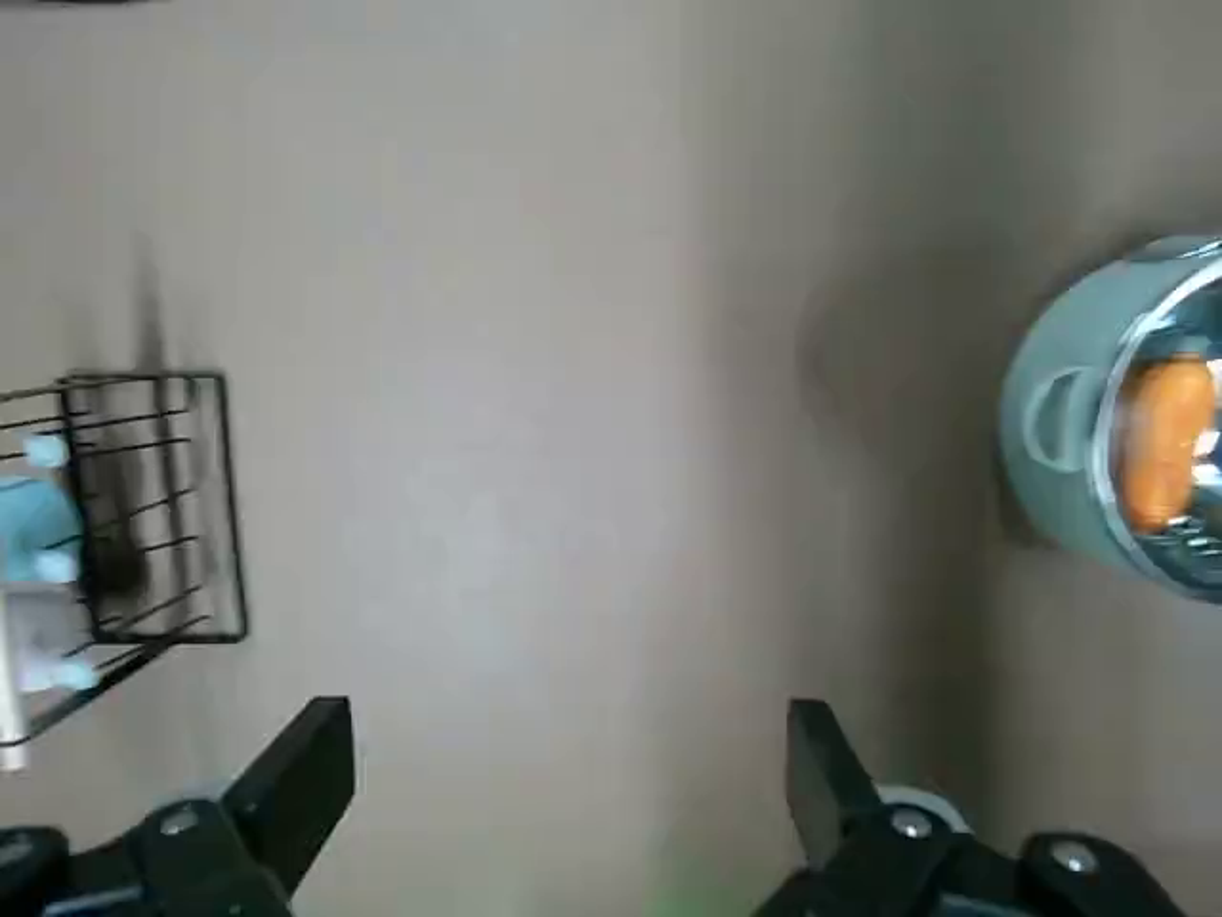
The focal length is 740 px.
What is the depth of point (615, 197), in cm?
57.8
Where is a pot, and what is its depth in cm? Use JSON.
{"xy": [1070, 451], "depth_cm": 49.1}
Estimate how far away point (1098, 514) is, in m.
0.487
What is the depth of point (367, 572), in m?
0.632
